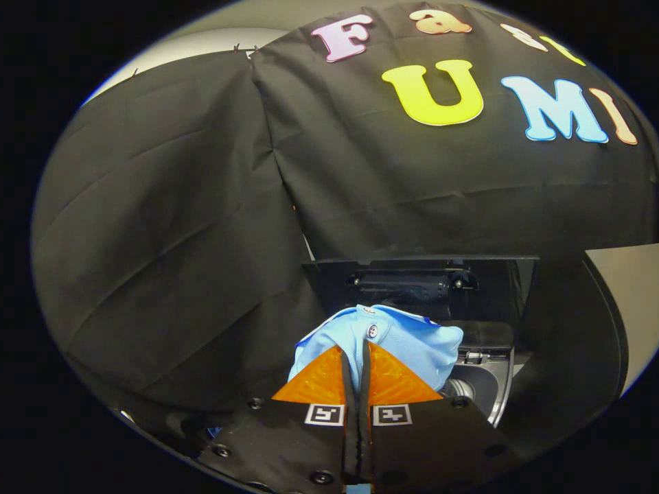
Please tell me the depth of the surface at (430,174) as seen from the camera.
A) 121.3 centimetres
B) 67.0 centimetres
B
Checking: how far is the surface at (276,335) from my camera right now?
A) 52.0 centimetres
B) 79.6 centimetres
B
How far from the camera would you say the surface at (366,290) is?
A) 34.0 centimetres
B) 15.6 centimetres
A
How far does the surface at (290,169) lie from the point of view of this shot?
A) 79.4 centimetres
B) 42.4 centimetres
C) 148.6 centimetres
A
